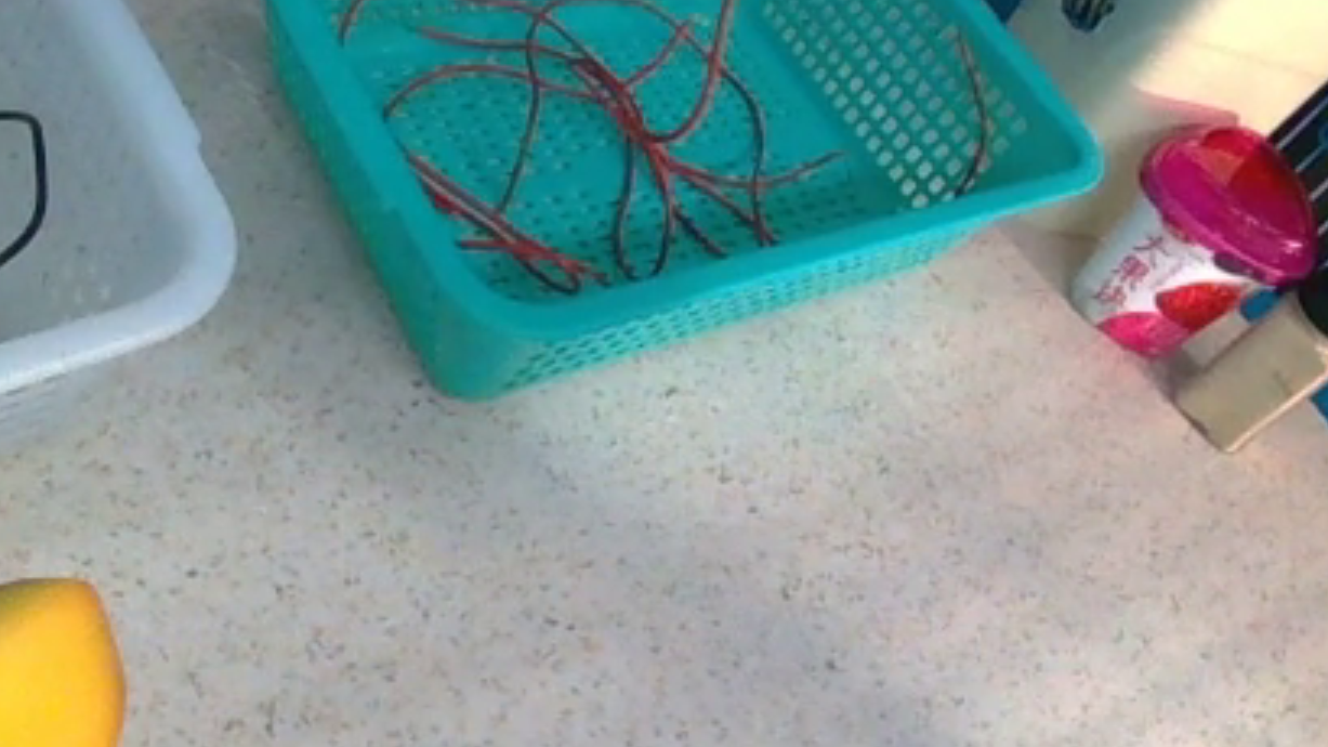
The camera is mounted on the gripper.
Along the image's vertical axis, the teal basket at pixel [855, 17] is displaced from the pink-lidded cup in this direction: up.
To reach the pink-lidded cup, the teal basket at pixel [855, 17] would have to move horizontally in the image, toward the right.
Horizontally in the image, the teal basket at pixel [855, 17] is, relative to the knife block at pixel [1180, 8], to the left.
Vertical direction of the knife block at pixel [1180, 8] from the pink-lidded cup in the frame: up
